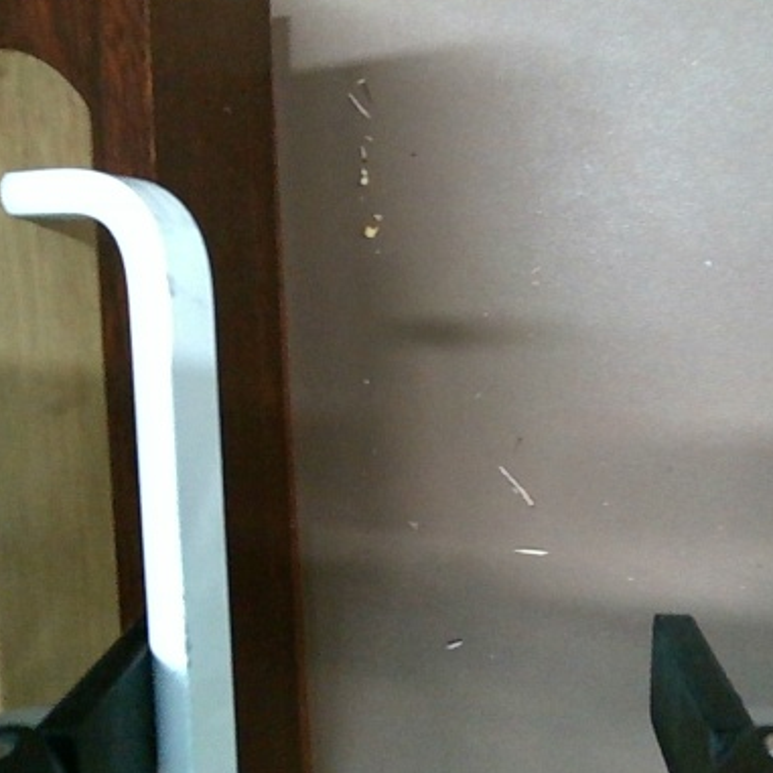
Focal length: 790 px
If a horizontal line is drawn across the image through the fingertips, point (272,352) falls above it.
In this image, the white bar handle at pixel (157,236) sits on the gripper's left.
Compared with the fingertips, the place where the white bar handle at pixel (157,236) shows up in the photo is higher.
